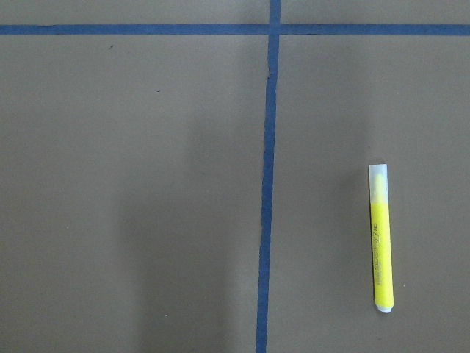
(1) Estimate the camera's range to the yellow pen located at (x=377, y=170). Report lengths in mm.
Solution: 310 mm
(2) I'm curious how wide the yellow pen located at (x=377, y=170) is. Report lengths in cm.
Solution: 1.5 cm
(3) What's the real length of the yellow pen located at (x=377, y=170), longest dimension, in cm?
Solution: 13.4 cm
